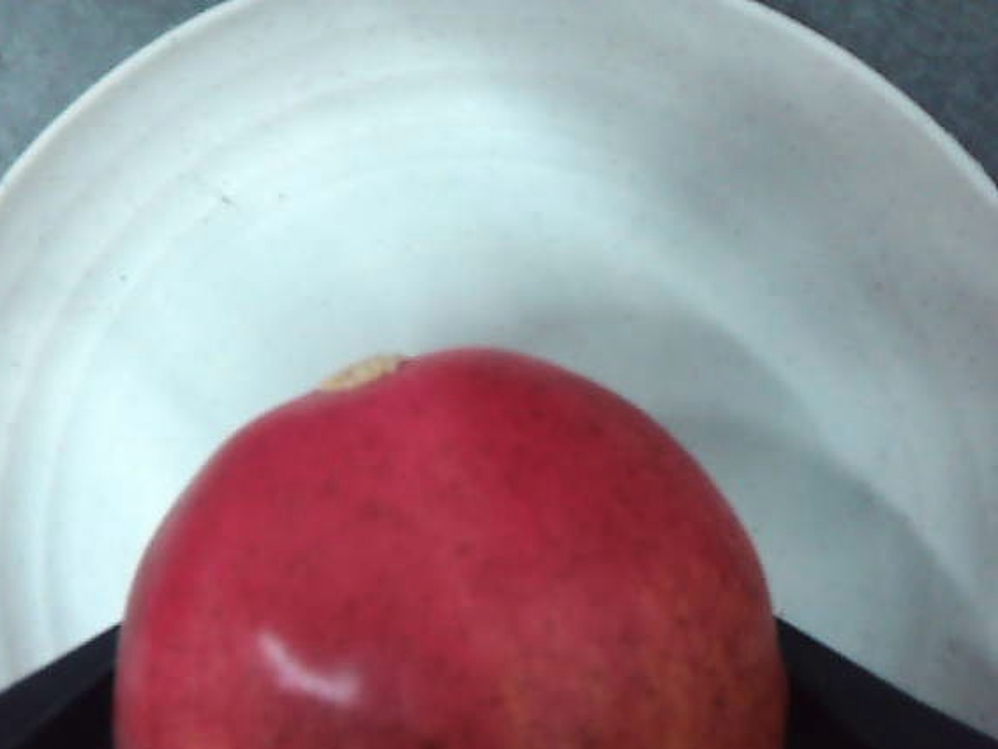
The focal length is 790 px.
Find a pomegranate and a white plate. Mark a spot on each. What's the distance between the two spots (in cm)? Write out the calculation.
Pomegranate: at (452, 600), depth ≈ 7.0 cm
White plate: at (487, 196), depth ≈ 14.8 cm
Offset in the image plane ≈ 5.8 cm
Depth offset = 14.8 - 7.0 = 7.8 cm
Straight-line distance = sqrt(offset in the image plane^2 + depth offset^2) = sqrt(5.8^2 + 7.8^2) = 9.7 cm
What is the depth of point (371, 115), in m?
0.15
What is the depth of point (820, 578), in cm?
13.6
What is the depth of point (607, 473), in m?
0.08
